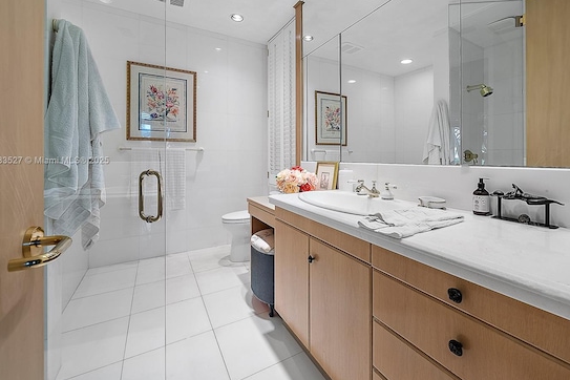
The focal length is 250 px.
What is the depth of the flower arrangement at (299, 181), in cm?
199.5
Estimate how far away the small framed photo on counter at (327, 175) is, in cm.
208.8
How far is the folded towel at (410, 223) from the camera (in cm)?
92.7
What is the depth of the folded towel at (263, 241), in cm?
183.0
